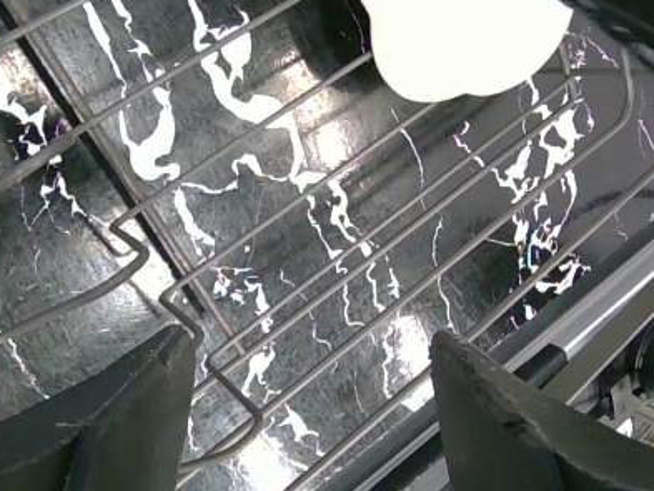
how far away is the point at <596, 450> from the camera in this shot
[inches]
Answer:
around 3.2 inches
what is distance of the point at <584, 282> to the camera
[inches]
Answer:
around 14.9 inches
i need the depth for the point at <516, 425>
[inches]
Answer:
around 3.6 inches
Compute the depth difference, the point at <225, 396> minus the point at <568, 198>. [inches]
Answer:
around -3.2 inches
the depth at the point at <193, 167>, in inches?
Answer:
around 9.2 inches
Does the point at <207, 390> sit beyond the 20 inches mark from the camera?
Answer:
no
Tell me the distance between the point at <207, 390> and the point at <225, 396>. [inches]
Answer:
around 0.4 inches
